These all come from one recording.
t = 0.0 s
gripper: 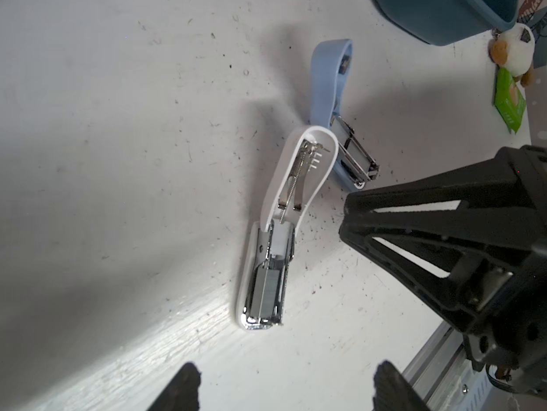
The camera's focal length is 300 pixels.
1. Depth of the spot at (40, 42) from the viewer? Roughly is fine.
12 cm
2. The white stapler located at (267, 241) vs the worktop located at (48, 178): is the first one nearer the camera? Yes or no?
No
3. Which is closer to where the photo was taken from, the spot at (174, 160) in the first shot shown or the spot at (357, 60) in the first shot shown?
The spot at (174, 160) in the first shot shown
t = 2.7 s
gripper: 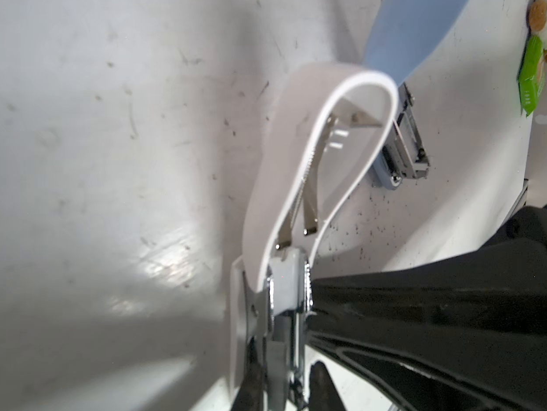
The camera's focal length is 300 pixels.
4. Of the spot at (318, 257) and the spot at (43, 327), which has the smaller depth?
The spot at (43, 327)
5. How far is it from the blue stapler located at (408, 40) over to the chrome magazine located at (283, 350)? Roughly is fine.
9 cm
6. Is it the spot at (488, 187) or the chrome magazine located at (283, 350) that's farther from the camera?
The spot at (488, 187)
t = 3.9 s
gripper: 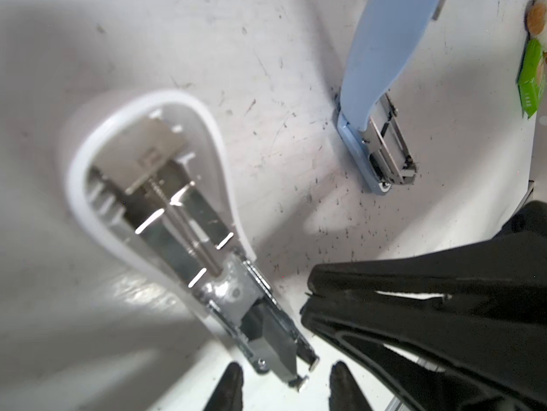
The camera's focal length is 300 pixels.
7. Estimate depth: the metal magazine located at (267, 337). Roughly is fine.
10 cm
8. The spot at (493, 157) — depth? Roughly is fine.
32 cm
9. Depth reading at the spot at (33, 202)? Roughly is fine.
7 cm
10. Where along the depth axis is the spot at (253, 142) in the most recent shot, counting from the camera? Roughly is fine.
10 cm
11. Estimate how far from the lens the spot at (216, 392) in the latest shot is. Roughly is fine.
8 cm
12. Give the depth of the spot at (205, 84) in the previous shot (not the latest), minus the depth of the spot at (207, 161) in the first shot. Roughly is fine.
-8 cm
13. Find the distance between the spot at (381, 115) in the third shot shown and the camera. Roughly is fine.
13 cm
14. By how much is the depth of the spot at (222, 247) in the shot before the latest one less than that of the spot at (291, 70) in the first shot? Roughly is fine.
10 cm
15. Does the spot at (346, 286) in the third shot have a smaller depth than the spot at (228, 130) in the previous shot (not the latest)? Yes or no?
No
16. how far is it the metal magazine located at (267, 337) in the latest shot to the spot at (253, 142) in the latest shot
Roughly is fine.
6 cm
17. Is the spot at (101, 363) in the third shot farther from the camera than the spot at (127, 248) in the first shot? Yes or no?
No
